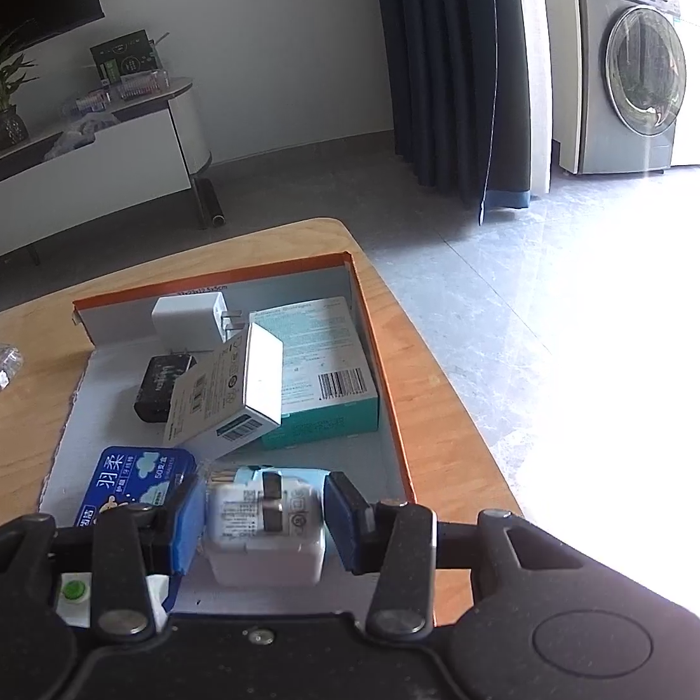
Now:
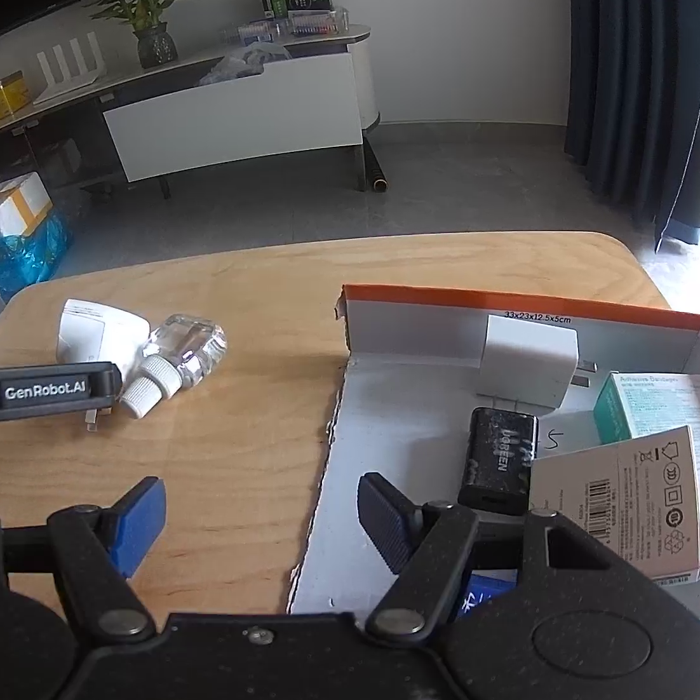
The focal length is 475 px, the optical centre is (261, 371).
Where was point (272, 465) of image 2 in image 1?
[42, 422]
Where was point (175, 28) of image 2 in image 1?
[23, 109]
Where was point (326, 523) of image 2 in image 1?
[65, 448]
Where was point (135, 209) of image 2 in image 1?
[11, 281]
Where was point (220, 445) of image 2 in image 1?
[15, 418]
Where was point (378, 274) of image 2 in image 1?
hidden
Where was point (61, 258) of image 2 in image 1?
out of view
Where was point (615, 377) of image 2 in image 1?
[252, 315]
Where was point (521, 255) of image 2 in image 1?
[239, 252]
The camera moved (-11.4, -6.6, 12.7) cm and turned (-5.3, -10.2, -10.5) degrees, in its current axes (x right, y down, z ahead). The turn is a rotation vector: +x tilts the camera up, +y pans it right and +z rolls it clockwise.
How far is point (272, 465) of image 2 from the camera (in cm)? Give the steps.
Match in image 1: (42, 422)
Lens distortion: too large to triangulate
Depth by eye: about 23.5 cm
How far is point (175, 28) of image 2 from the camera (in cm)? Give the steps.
Match in image 1: (23, 109)
Lens distortion: too large to triangulate
Depth by eye: about 116.0 cm
